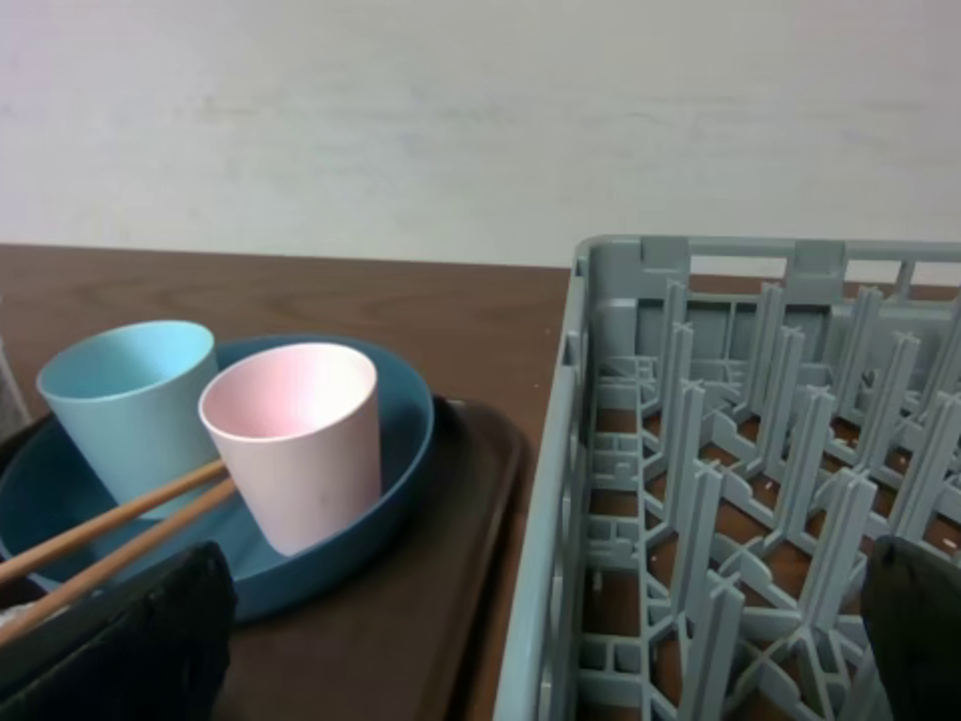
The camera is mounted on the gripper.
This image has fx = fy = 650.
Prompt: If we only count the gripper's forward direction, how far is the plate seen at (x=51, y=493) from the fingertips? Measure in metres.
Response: Around 0.180 metres

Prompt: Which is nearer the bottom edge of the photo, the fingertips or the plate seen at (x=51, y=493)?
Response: The fingertips

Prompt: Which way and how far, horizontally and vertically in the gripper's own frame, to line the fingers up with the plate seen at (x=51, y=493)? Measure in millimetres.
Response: Left by 232 millimetres / down by 116 millimetres

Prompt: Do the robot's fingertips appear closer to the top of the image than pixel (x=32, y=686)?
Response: Yes

